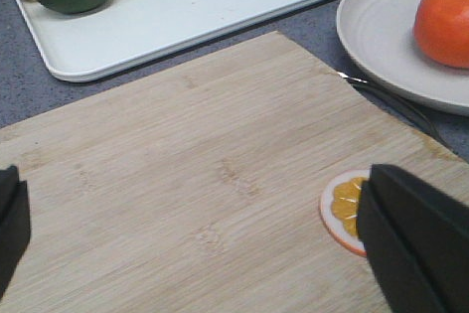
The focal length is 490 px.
Measured left/right from the fingertips, the wooden cutting board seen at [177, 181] sits 6 millimeters left.
Moving straight along its axis, the tool tip reaches the level of the wooden cutting board after 153 millimeters.
